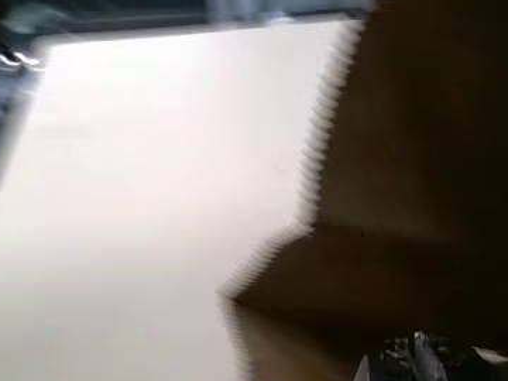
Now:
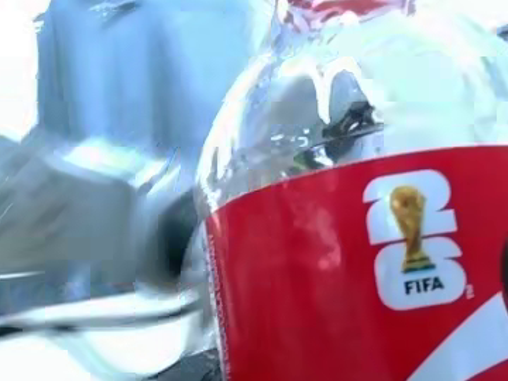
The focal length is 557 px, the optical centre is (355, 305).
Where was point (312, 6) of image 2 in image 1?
out of view
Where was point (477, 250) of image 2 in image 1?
out of view
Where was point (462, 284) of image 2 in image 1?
out of view
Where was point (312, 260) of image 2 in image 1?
moved
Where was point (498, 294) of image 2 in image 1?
out of view
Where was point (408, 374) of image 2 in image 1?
out of view
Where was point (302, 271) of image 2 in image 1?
moved
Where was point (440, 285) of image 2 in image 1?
out of view
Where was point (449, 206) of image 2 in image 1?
out of view
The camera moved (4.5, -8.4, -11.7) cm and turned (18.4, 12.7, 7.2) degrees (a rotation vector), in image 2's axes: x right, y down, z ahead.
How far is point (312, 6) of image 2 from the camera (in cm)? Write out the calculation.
Same point in image 1: out of view, so can't triangulate
Depth: about 7.8 cm
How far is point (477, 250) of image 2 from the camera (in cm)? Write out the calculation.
Same point in image 1: out of view, so can't triangulate
Depth: about 6.5 cm
